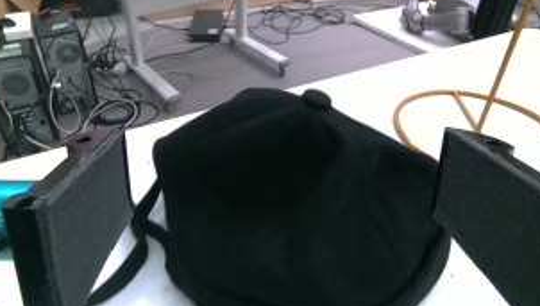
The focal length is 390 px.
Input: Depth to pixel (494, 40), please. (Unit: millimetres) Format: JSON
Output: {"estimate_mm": 609}
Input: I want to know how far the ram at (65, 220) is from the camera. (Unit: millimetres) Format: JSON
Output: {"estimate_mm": null}
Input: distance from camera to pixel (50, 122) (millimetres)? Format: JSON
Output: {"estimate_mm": 1298}
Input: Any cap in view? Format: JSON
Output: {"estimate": true}
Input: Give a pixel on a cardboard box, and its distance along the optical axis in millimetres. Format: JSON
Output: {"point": null, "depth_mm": null}
